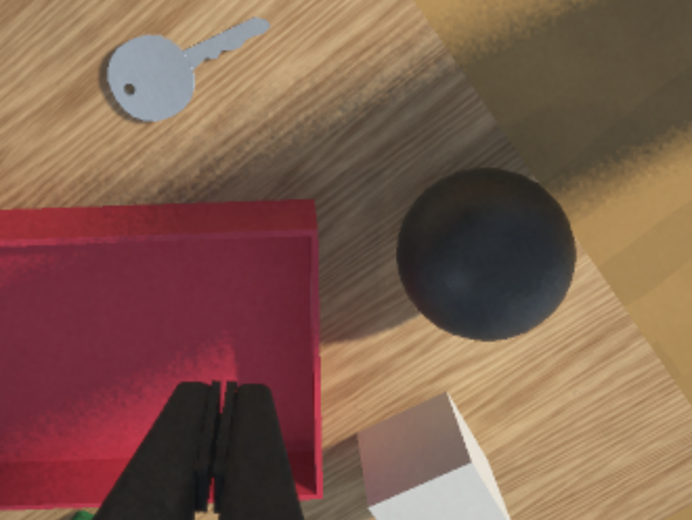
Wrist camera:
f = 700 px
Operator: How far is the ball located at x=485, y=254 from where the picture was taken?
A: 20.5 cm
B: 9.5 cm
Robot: A
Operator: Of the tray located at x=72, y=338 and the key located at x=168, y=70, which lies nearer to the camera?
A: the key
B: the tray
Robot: A
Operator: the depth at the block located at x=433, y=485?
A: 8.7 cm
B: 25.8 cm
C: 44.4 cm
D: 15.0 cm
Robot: B
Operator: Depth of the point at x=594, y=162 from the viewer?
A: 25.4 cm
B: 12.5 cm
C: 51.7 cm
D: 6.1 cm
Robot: A
